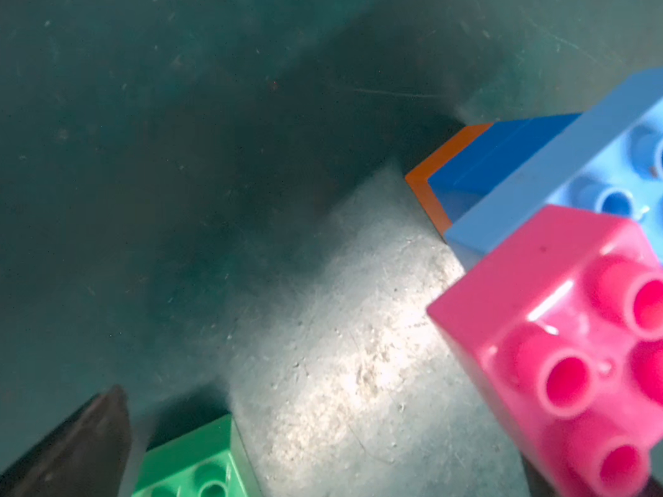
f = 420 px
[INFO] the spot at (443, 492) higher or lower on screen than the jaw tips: lower
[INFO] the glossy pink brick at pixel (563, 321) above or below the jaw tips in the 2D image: above
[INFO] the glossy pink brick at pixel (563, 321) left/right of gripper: right
